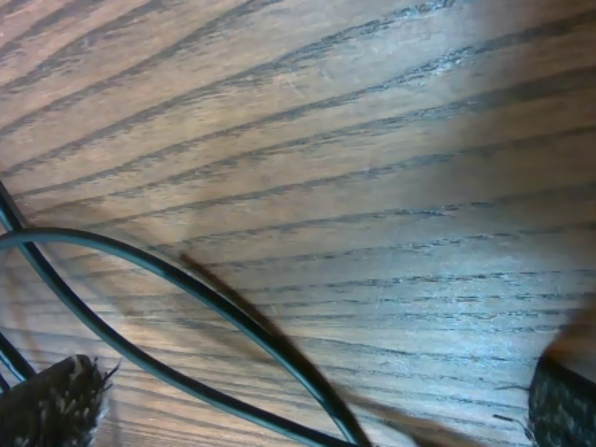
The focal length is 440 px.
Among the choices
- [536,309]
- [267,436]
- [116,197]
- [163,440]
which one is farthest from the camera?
[163,440]

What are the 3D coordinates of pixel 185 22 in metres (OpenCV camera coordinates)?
(-0.023, -0.041, 0.089)

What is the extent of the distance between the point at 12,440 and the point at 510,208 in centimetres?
9.3

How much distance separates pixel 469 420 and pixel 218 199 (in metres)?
0.083

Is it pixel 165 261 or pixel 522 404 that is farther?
pixel 165 261

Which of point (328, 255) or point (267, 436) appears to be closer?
point (328, 255)

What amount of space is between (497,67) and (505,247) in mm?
34

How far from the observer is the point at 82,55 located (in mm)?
103

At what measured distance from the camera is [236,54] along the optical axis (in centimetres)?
8.8

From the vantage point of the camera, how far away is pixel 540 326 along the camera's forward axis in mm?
88

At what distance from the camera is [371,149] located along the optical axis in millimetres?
86

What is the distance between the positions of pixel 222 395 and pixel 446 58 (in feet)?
0.390

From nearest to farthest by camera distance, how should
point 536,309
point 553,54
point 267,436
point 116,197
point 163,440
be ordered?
point 553,54, point 536,309, point 116,197, point 267,436, point 163,440

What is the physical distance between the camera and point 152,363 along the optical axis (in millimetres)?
147

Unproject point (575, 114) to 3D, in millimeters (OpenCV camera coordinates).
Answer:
(46, -18, 69)

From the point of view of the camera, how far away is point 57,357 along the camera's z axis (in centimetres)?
17.3

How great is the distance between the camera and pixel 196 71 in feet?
0.306

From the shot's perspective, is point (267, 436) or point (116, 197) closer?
point (116, 197)

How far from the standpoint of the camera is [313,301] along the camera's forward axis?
10.9 cm

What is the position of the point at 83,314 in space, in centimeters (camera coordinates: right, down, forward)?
(-7.1, 3.0, 14.8)

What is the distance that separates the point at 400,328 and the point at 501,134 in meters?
0.050

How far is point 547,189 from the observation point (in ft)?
0.249

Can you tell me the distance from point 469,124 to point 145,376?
13.5cm
